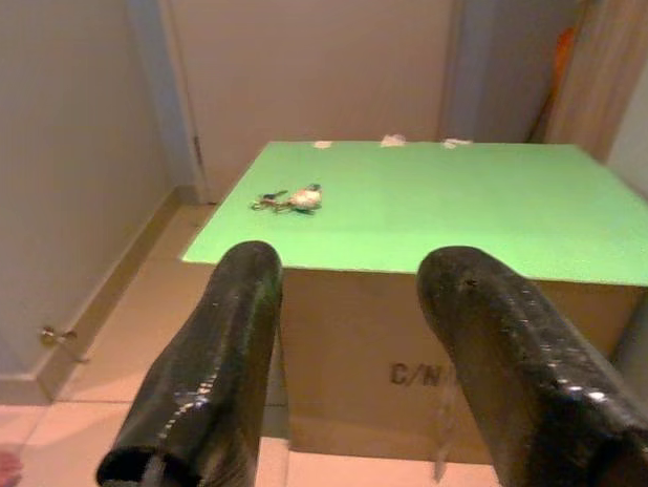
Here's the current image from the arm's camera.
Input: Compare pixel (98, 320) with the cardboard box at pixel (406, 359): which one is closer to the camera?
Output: the cardboard box at pixel (406, 359)
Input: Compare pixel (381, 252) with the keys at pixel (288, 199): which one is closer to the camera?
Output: pixel (381, 252)
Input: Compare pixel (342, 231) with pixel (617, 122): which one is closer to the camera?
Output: pixel (342, 231)
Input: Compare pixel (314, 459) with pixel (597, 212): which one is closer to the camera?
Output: pixel (597, 212)
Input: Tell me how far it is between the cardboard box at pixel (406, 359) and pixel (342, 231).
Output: 0.235 m
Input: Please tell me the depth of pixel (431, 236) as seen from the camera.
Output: 0.535 m
